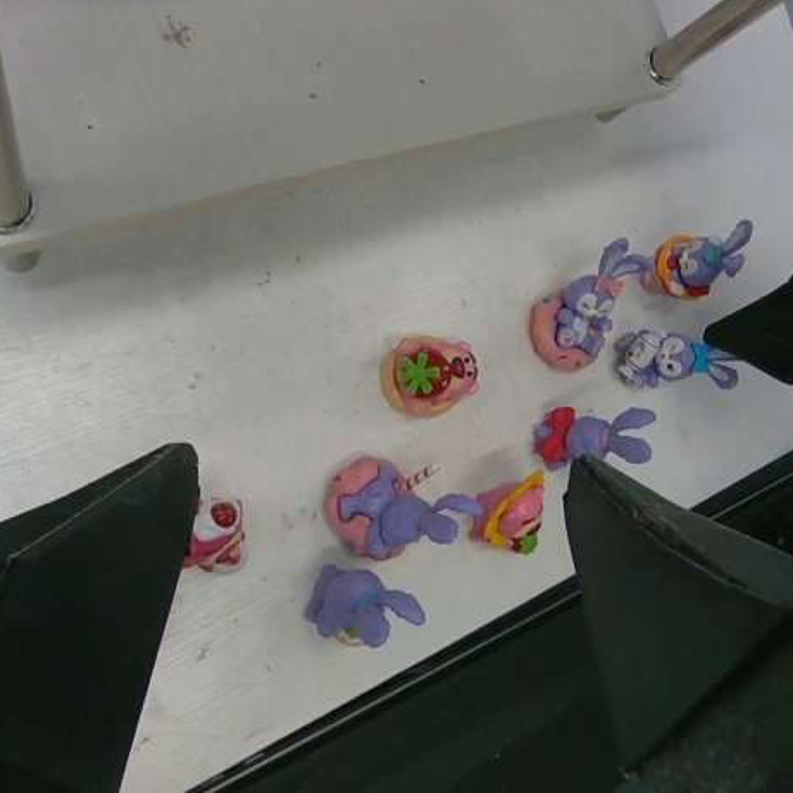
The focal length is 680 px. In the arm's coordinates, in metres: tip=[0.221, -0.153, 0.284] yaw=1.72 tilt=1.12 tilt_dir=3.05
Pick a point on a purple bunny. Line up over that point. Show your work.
Purple bunny: pixel (568, 438)
Where the gripper would land: (196, 488)
Error right in the image: about 0.240 m
Error up in the image: about 0.037 m
Image right, in the arm's axes = (cos(yaw), sin(yaw)) = (cos(1.72), sin(1.72)) = (-0.149, 0.989)
Image up, in the arm's axes = (-sin(yaw), cos(yaw)) = (-0.989, -0.149)
Move = error right * image right + error up * image up = 0.240 * (-0.149, 0.989) + 0.037 * (-0.989, -0.149) = (-0.072, 0.232) m
Target = tip + move = (0.221, -0.153) + (-0.072, 0.232) = (0.149, 0.079) m
Distance to move = sqrt((-0.072)^2 + 0.232^2) = 0.243 m
Lined up to begin with (within 0.02 m)? 0.243 >= 0.02, so no
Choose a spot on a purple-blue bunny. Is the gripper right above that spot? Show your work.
Purple-blue bunny: pixel (590, 297)
Where the gripper would land: (196, 488)
Error right in the image: about 0.253 m
Error up in the image: about 0.136 m
Image right, in the arm's axes = (cos(yaw), sin(yaw)) = (cos(1.72), sin(1.72)) = (-0.149, 0.989)
Image up, in the arm's axes = (-sin(yaw), cos(yaw)) = (-0.989, -0.149)
Move = error right * image right + error up * image up = 0.253 * (-0.149, 0.989) + 0.136 * (-0.989, -0.149) = (-0.172, 0.230) m
Target = tip + move = (0.221, -0.153) + (-0.172, 0.230) = (0.049, 0.077) m
Distance to move = sqrt((-0.172)^2 + 0.230^2) = 0.287 m
Lined up (within 0.02 m)? 0.287 >= 0.02, so no
